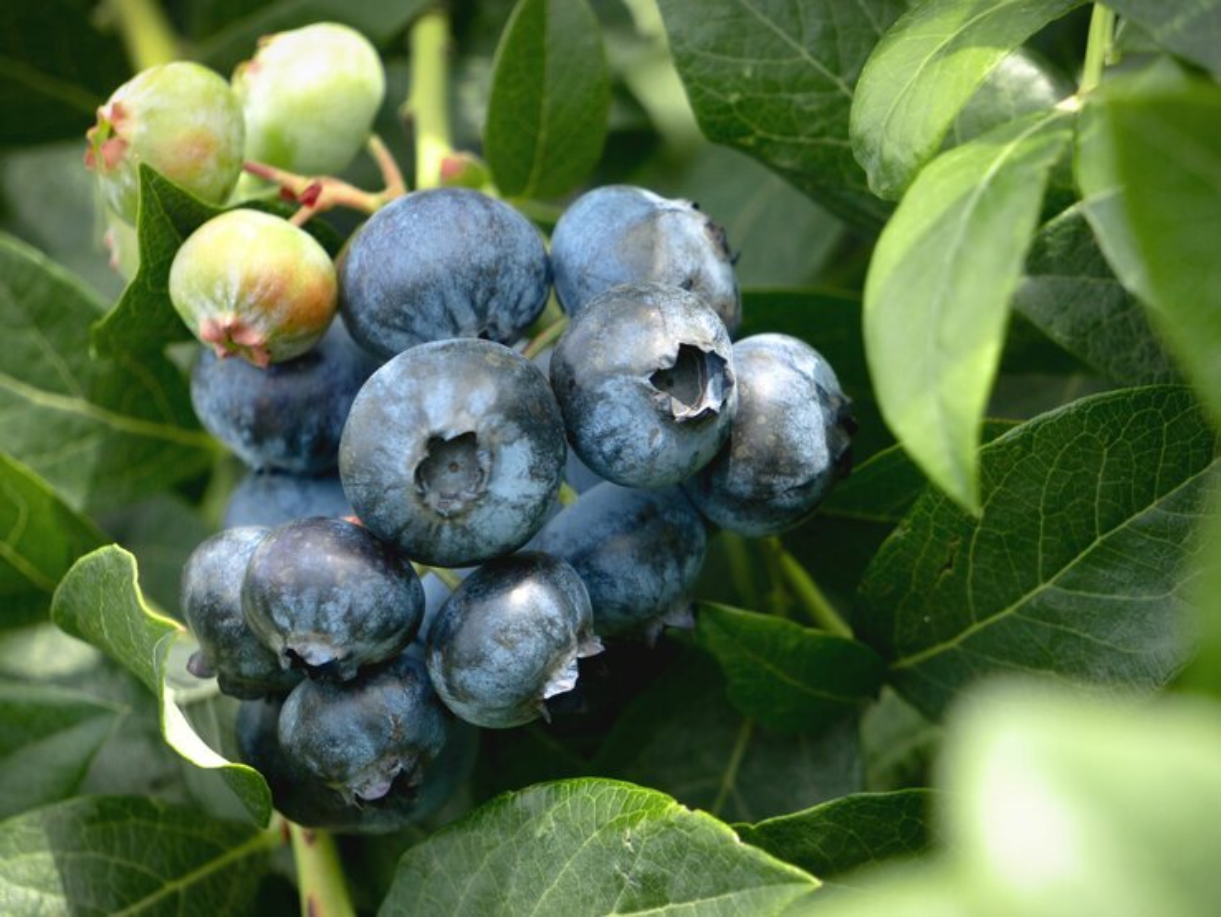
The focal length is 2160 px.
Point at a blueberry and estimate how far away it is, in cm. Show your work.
Pixel: (454, 452)
Edges: (387, 540), (525, 360)
Apparent size = sqrt((525 - 387)**2 + (540 - 360)**2) = 227 px
Real size ~ 1.6 cm
Distance from the camera = focal length * real size / apparent size = 2160 * 1.6 / 227 = 15.2 cm
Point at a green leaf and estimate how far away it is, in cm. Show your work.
Pixel: (953, 290)
Edges: (917, 462), (1000, 128)
Apparent size = sqrt((1000 - 917)**2 + (462 - 128)**2) = 344 px
Real size ~ 2.1 cm
Distance from the camera = focal length * real size / apparent size = 2160 * 2.1 / 344 = 13.2 cm
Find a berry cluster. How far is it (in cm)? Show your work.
Pixel: (447, 436)
Edges: (275, 38), (546, 714)
Apparent size = sqrt((546 - 275)**2 + (714 - 38)**2) = 728 px
Real size ~ 5.4 cm
Distance from the camera = focal length * real size / apparent size = 2160 * 5.4 / 728 = 16.0 cm
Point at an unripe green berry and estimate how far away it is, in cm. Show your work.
Pixel: (253, 287)
Edges: (174, 257), (333, 316)
Apparent size = sqrt((333 - 174)**2 + (316 - 257)**2) = 170 px
Real size ~ 1.3 cm
Distance from the camera = focal length * real size / apparent size = 2160 * 1.3 / 170 = 16.5 cm
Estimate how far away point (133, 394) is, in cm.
21.0
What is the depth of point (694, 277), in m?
0.17
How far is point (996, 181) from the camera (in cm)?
13.8
